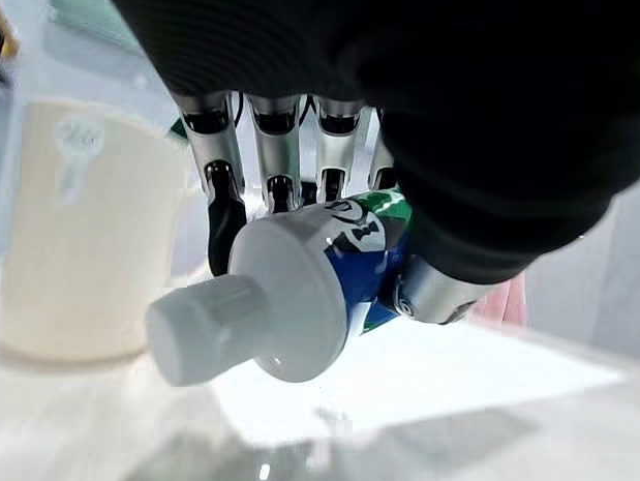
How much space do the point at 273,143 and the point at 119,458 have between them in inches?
5.16

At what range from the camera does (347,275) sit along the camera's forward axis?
0.302ft

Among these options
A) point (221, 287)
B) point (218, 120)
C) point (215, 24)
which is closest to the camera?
point (215, 24)

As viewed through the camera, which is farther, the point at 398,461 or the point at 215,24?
the point at 398,461

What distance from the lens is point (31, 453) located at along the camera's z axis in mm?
99

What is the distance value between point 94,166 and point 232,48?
14.6 cm

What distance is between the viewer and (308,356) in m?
0.091

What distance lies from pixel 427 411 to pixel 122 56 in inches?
21.88

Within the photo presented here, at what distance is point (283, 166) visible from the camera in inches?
6.30

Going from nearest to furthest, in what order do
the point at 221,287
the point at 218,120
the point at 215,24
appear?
the point at 215,24
the point at 221,287
the point at 218,120

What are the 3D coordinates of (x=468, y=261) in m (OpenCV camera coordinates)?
(0.034, 0.005, 0.073)

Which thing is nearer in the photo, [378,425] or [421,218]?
[421,218]

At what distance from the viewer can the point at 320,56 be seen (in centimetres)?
6.6

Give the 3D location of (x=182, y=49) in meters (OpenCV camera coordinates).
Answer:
(-0.028, -0.039, 0.069)

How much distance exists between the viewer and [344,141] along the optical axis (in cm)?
14.6

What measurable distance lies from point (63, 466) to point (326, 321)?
0.306 feet

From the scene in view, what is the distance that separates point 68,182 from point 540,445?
29.7cm

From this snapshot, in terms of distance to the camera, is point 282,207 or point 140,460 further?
point 282,207

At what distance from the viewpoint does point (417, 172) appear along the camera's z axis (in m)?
0.065

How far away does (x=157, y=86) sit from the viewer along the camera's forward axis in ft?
1.585

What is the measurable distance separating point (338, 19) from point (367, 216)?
66 millimetres

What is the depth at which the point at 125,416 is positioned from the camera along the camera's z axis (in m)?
0.123

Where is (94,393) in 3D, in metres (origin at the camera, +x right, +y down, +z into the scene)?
(-0.093, 0.063, 0.133)
